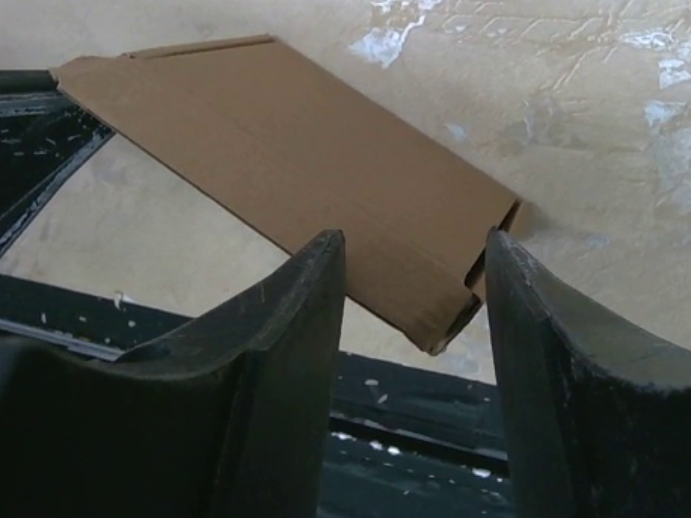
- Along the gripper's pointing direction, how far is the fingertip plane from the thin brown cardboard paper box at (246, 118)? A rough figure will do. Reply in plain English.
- Something like 5 cm.
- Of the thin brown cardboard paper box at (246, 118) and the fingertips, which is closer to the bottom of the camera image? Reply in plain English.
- The fingertips are nearer the bottom of the camera image than the thin brown cardboard paper box at (246, 118).
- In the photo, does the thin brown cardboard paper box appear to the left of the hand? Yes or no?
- Yes
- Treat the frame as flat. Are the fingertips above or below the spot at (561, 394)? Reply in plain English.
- The fingertips appear above the spot at (561, 394) in the frame.
